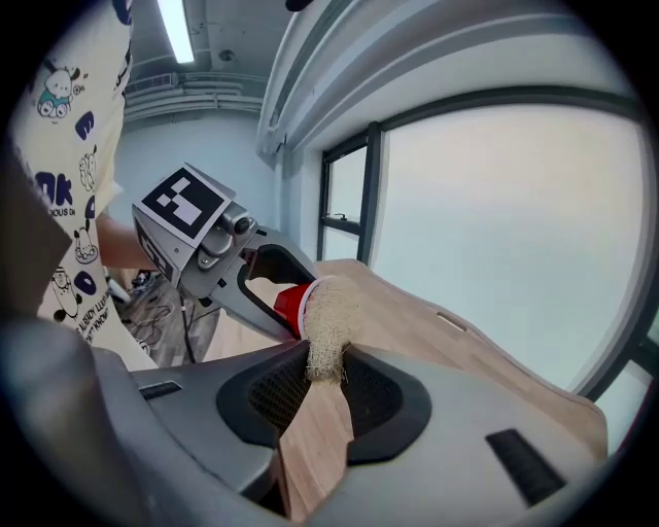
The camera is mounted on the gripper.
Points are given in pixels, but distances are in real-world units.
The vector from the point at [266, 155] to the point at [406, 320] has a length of 293 centimeters.
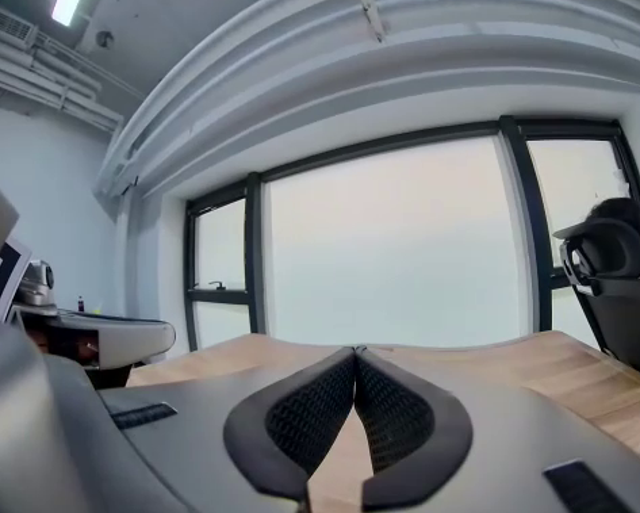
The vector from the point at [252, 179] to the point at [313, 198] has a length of 50 centimeters.
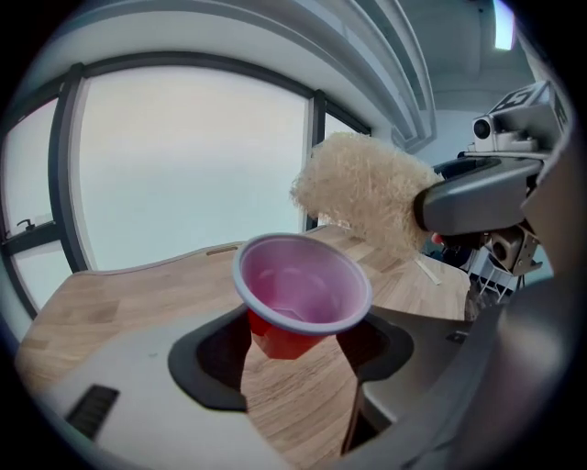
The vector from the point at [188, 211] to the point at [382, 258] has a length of 97 centimeters.
